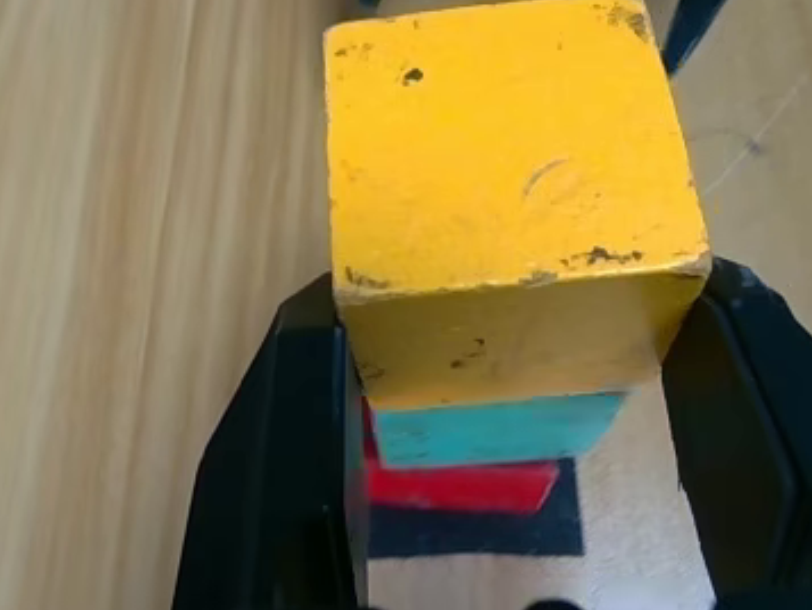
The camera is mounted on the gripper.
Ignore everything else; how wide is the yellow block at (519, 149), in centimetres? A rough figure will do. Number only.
4
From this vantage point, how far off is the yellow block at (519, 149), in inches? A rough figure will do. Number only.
4
